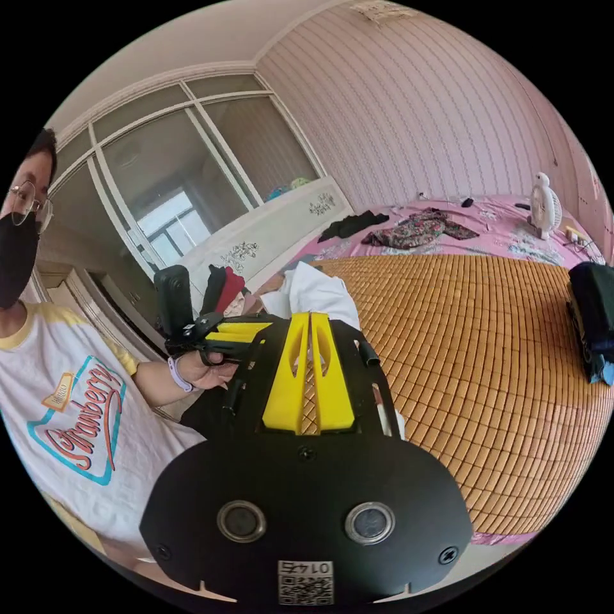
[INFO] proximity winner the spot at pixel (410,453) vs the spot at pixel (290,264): The spot at pixel (410,453)
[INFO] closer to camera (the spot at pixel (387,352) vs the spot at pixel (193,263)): The spot at pixel (387,352)
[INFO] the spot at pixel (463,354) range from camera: 30.5 cm
